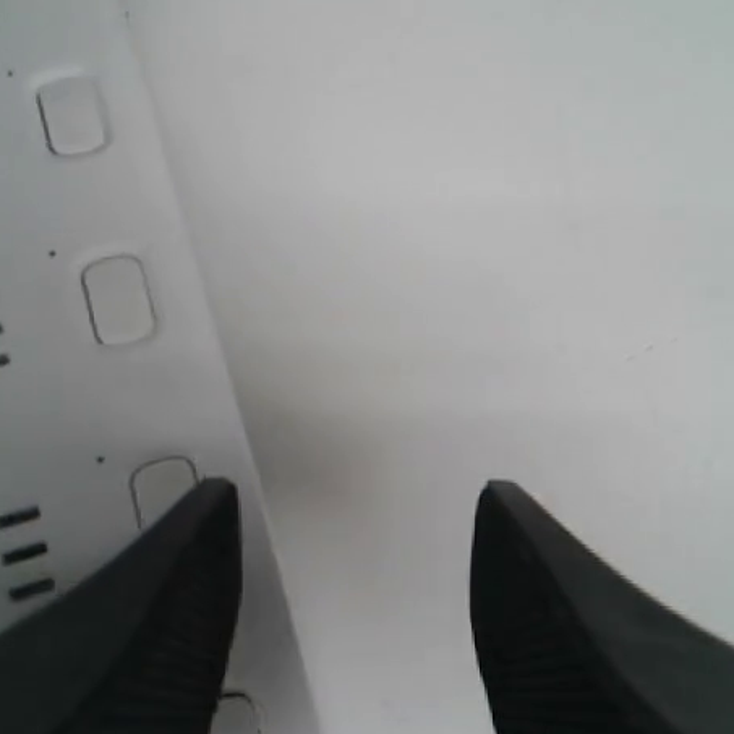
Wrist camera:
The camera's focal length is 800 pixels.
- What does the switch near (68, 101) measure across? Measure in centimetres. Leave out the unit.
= 1.1
